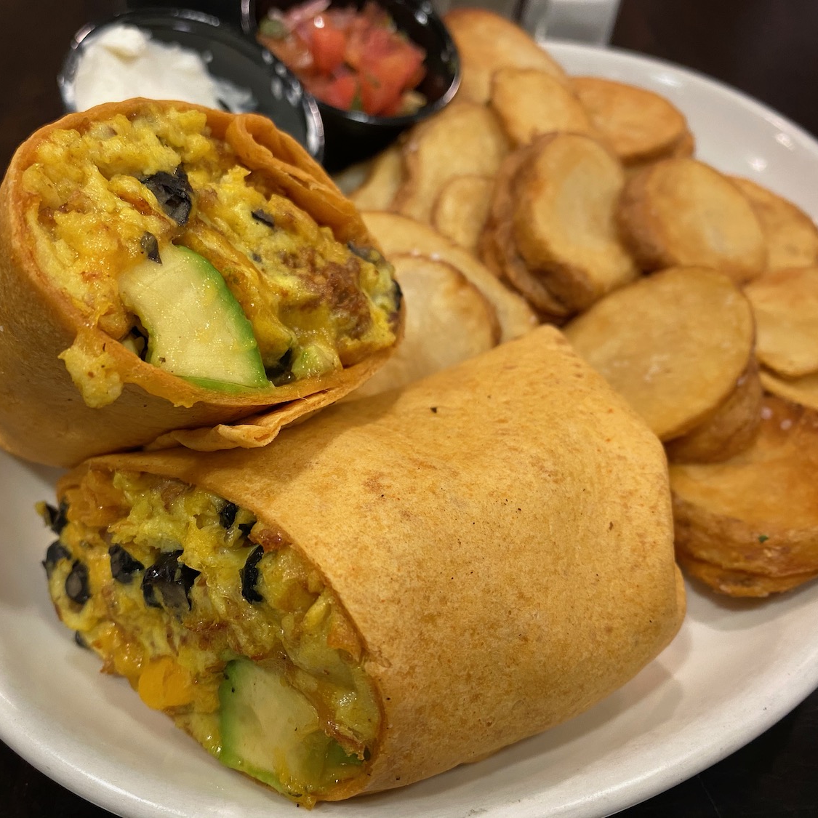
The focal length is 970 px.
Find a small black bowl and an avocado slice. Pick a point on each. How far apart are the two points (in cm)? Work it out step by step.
Small black bowl: pixel (222, 63), depth ≈ 28.5 cm
Avocado slice: pixel (193, 321), depth ≈ 15.9 cm
Offset in the image plane ≈ 8.7 cm
Depth offset = 28.5 − 15.9 = 12.6 cm
Straight-line distance = √(offset in the image plane² + depth offset²) = √(8.7² + 12.6²) = 15.3 cm
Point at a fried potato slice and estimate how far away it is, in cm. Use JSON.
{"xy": [669, 346], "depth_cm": 23.2}
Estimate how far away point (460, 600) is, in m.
0.16
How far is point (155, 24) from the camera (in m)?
0.28
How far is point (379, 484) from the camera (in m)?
0.17
